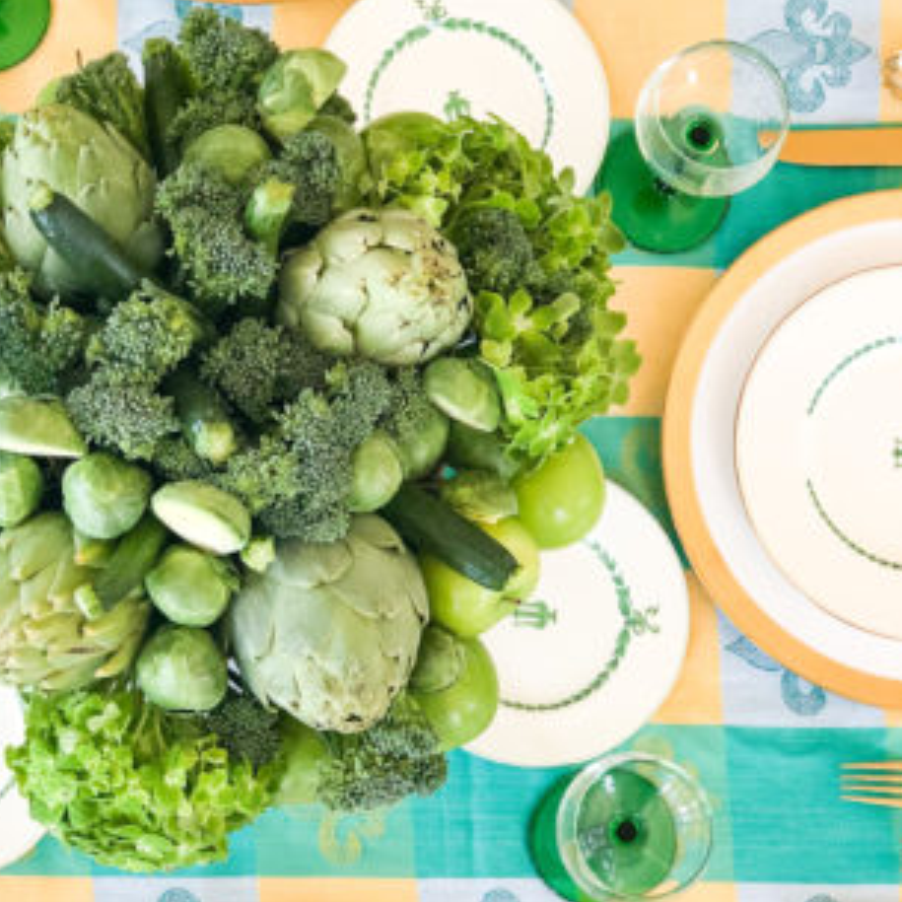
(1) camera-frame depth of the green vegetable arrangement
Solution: Approximately 101.4 cm.
